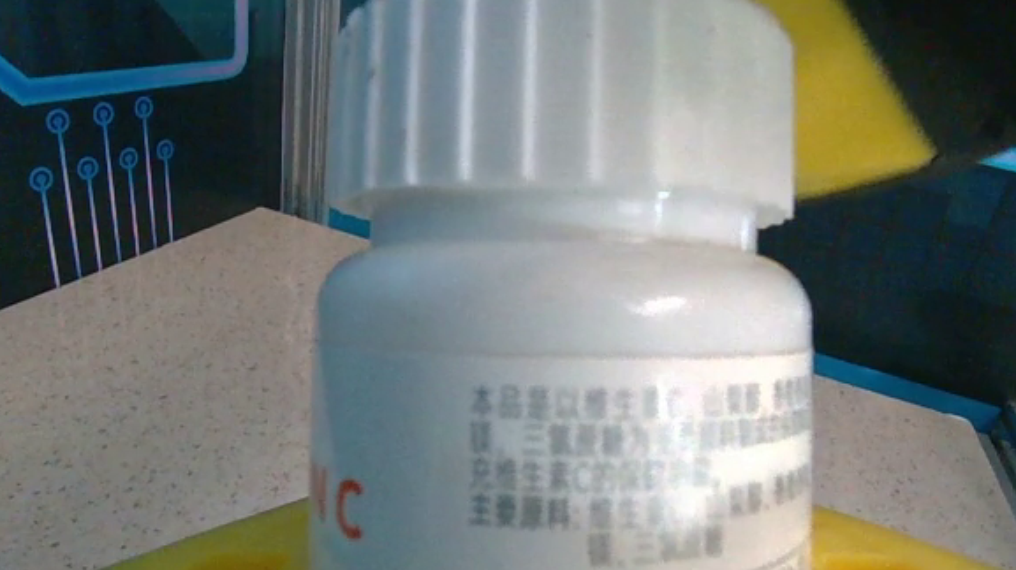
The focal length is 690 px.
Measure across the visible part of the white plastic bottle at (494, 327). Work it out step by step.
Actual span ≈ 4.3 cm
Endpoints: (319, 327), (809, 327)
Span in the image = 809 - 319 = 490 px
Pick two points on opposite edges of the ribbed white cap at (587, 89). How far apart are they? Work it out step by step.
Actual span ≈ 4.3 cm
Endpoints: (333, 81), (790, 96)
Span in the image = √((790 - 333)² + (96 - 81)²) = 457 px
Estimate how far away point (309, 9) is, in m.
0.667
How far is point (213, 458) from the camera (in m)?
0.387
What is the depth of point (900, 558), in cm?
7.2
